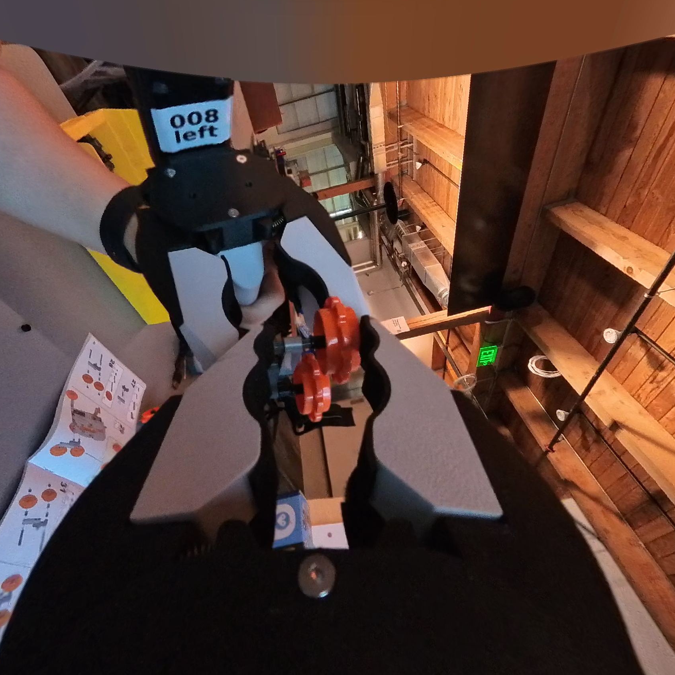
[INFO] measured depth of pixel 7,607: 24 cm.
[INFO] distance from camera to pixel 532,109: 259 cm.
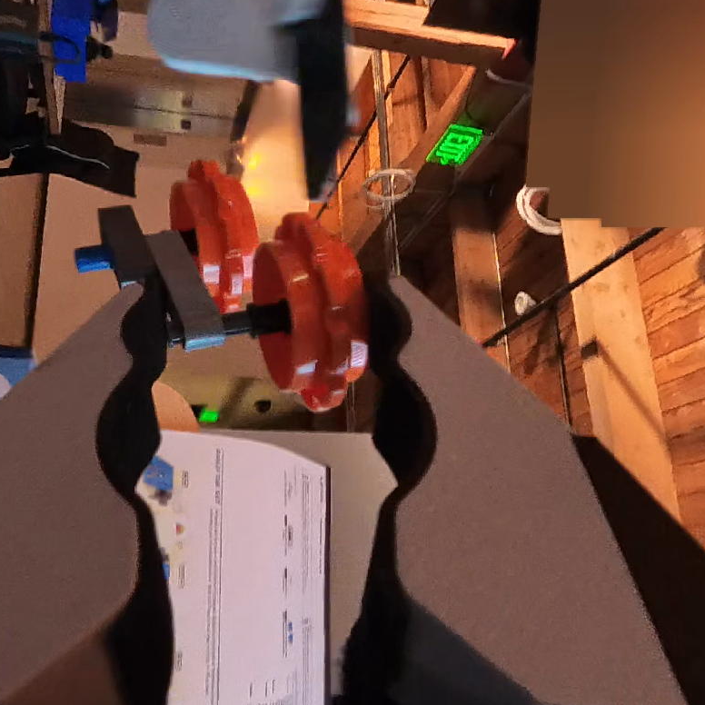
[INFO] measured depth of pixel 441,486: 9 cm.
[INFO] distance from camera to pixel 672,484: 348 cm.
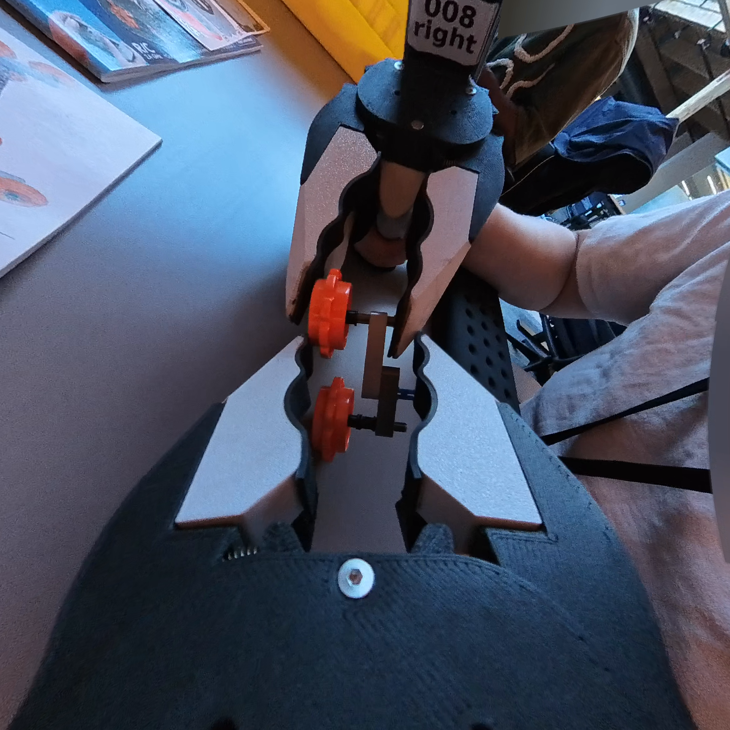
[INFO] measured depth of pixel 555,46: 73 cm.
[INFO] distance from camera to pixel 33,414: 10 cm.
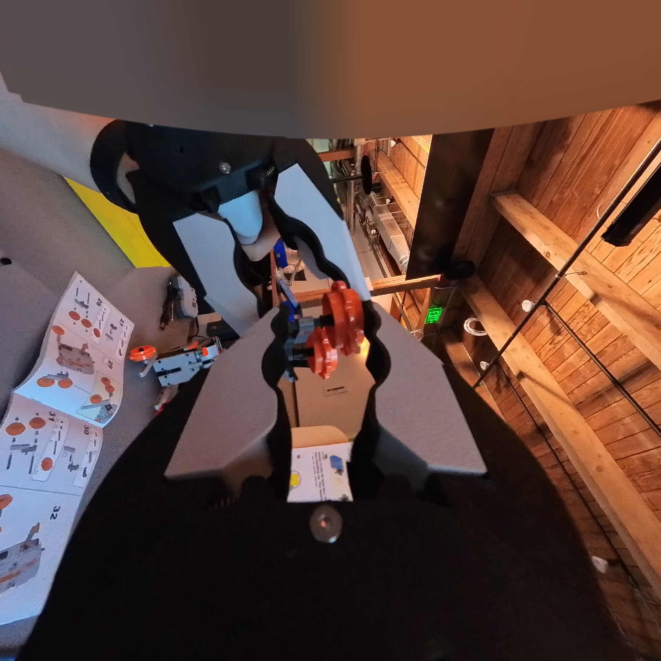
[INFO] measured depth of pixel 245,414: 8 cm.
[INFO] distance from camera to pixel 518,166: 288 cm.
